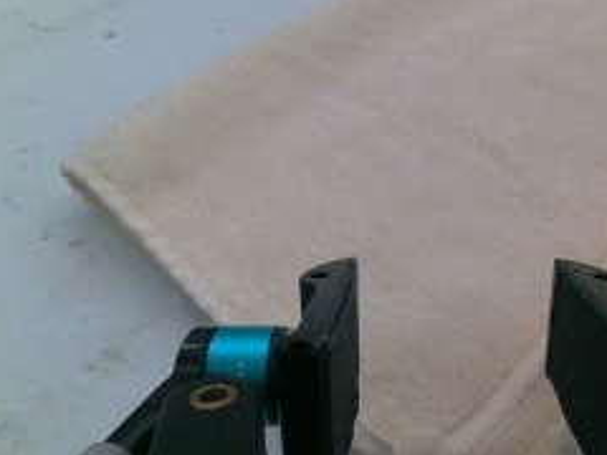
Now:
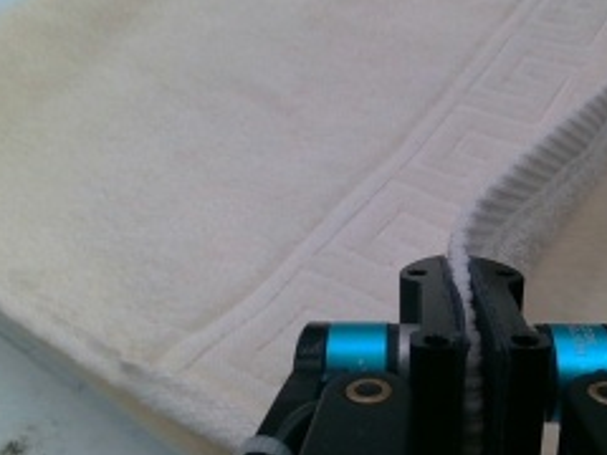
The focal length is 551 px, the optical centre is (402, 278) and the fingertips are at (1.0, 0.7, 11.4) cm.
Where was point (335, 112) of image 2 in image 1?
[564, 179]
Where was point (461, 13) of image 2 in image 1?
out of view
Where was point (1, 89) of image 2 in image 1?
[242, 117]
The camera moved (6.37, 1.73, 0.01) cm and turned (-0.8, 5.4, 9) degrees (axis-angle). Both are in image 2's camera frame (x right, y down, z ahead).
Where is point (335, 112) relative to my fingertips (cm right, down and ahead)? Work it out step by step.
In image 1: (564, 179)
Lens distortion: small
Corrected for the turn = (564, 179) rotated by (0.8, -5.4, -9) degrees = (492, 154)
Shift in x = 492 - 335 = 157 px
Pixels from centre = 492 - 402 = 90 px
Depth = (focal length * move right - pixels from centre * move ahead) / shift = (551 * 6.37 - 90 * 0.01) / 157 = (3509.87 - 0.9) / 157 = 3508.97 / 157 = 22.4 cm
Right of the camera = (x - centre x) * depth / focal length = (335 - 402) * 22.4 / 551 = -2.7 cm
Down from the camera = (y - centre y) * depth / focal length = (112 - 278) * 22.4 / 551 = -6.7 cm
From the fingertips = (right, down, depth) - fingertips = (-2.7, -6.7, 22.4) - (1.0, 0.7, 11.4) = (-3.7, -7.4, 11.0) cm
Between the fingers? no
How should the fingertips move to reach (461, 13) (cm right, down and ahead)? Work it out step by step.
In image 1: out of view, so can't triangulate
Depth ~ 25.5 cm
Right of the camera = (x - centre x) * depth / focal length = (461 - 402) * 25.5 / 551 = 2.7 cm
Down from the camera = (y - centre y) * depth / focal length = (13 - 278) * 25.5 / 551 = -12.3 cm
From the fingertips = (right, down, depth) - fingertips = (2.7, -12.3, 25.5) - (1.0, 0.7, 11.4) = (1.7, -13.0, 14.1) cm
Between the fingers? no
